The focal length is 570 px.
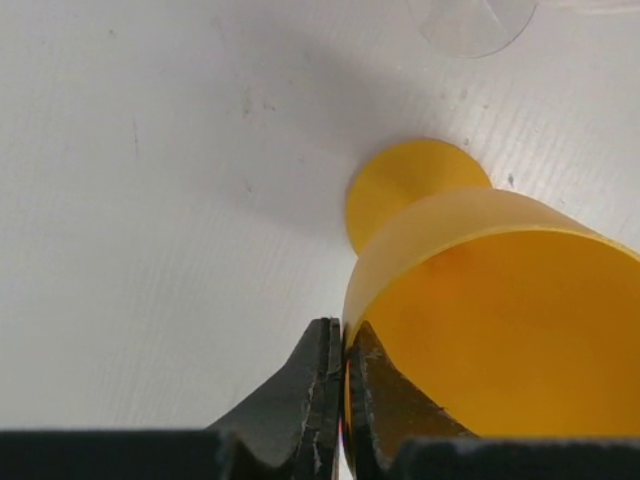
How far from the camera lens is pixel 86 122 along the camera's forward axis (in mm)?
290

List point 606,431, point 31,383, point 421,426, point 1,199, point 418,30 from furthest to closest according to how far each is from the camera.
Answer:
point 31,383 → point 1,199 → point 418,30 → point 606,431 → point 421,426

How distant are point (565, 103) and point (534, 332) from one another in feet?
0.515

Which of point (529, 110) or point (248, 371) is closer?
point (529, 110)

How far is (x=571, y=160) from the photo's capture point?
0.911 ft

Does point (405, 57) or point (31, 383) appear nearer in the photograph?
point (405, 57)

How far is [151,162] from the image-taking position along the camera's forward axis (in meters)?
0.293

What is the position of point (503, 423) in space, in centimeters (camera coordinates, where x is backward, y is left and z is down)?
(-15.3, -5.2, 5.2)

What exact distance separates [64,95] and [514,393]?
0.826 feet

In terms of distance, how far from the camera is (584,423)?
0.141 m

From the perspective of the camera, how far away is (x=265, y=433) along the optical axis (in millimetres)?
74

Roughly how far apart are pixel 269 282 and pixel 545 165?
15.6cm

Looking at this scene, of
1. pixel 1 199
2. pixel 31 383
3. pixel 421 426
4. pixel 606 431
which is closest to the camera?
pixel 421 426

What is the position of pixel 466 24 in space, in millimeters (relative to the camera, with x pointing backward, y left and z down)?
(-265, -69, -102)

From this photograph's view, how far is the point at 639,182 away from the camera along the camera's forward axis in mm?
278

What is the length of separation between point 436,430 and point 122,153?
0.839ft

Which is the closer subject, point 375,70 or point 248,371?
point 375,70

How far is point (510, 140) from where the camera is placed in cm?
27.8

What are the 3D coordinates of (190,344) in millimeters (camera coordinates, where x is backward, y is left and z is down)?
(-320, 73, 59)

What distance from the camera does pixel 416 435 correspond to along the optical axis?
74 mm

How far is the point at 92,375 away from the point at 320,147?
7.36 inches

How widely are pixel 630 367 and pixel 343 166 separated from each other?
0.179m

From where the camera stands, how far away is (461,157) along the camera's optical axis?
277mm
